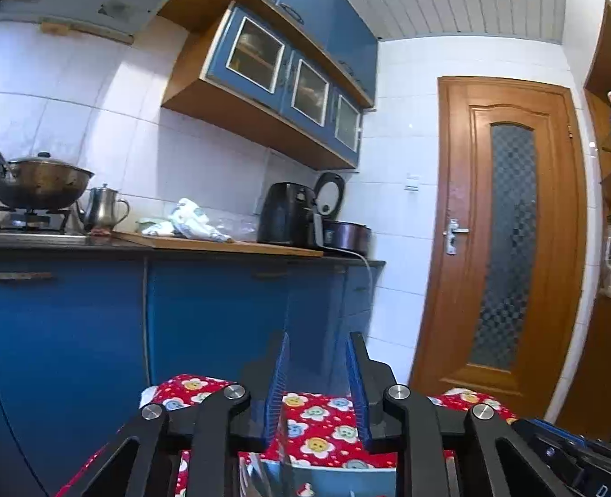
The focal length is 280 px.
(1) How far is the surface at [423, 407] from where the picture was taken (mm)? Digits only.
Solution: 65
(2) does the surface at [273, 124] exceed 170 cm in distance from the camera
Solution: No.
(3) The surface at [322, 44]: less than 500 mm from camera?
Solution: No.
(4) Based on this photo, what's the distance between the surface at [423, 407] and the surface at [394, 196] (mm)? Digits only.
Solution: 1534
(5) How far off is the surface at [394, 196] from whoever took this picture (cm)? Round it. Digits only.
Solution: 149
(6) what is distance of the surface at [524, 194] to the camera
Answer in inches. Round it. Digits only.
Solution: 42
